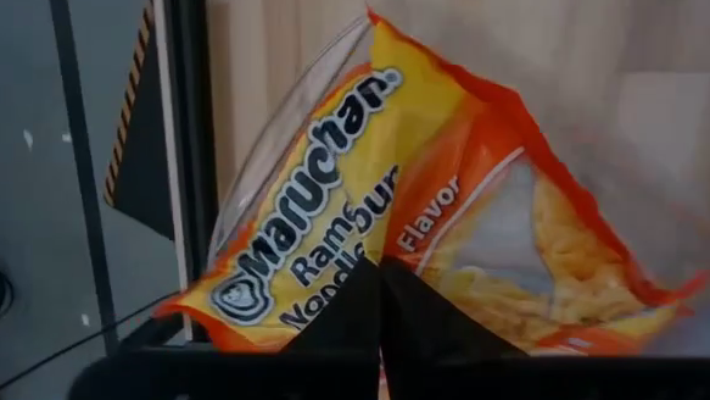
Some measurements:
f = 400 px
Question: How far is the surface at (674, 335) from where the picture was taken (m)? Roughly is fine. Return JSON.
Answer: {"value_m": 0.24}

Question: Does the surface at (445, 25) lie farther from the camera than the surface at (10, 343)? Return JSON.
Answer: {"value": false}

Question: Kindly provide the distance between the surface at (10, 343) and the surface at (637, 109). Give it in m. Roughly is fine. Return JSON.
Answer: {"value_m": 2.36}

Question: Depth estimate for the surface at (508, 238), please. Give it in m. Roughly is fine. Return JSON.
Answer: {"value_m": 0.24}

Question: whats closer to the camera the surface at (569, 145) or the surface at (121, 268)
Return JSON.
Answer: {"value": "surface at (569, 145)"}

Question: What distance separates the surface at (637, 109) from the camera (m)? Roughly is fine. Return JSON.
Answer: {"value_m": 0.22}

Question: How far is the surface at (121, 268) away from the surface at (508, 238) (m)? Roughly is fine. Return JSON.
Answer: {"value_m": 1.55}

